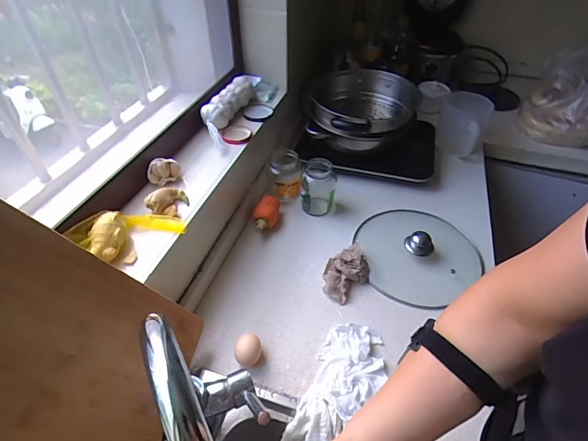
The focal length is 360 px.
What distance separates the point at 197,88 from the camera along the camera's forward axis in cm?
108.0

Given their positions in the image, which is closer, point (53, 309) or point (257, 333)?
point (53, 309)

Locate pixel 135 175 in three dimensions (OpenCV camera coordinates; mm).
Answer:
(-279, -79, 634)

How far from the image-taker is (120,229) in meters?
0.551

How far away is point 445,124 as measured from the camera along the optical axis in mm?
981

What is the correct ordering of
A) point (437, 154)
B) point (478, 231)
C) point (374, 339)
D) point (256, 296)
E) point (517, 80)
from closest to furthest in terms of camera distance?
point (374, 339), point (256, 296), point (478, 231), point (437, 154), point (517, 80)

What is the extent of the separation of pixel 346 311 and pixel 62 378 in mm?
441

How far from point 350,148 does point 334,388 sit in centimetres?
57.1

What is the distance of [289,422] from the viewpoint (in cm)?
53.1

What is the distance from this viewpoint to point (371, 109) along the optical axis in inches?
39.90

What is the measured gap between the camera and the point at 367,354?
58.9 cm

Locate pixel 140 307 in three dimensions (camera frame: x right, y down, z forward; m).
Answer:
(-0.209, 0.119, 0.490)

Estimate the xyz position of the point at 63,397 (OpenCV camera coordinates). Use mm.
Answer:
(-252, 195, 394)

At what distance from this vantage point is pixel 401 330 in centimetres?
63.9

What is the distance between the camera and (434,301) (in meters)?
0.683

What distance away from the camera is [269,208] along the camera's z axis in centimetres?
79.2

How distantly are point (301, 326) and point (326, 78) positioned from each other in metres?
0.690

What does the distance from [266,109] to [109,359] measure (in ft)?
2.141

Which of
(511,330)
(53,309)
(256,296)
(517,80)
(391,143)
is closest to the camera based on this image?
(511,330)

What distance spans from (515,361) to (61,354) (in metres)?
0.466

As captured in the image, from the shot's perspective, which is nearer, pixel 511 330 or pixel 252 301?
pixel 511 330

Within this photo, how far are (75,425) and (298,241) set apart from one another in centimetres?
49.9

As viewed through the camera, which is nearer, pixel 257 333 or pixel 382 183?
pixel 257 333
